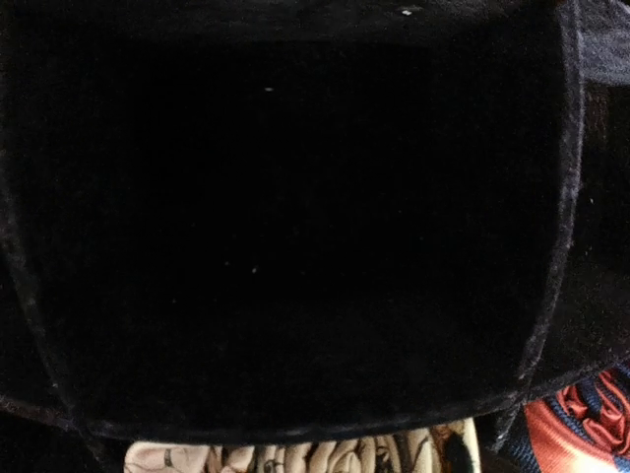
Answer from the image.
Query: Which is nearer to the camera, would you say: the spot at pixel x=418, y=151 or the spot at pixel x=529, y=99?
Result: the spot at pixel x=529, y=99
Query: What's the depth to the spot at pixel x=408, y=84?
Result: roughly 8 cm
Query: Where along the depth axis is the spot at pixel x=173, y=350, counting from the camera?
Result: roughly 7 cm
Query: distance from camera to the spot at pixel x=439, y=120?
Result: roughly 8 cm
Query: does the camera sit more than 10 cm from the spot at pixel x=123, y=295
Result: no
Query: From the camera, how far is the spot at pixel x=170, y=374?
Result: roughly 6 cm
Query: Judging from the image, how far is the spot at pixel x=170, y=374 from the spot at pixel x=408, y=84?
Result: roughly 9 cm
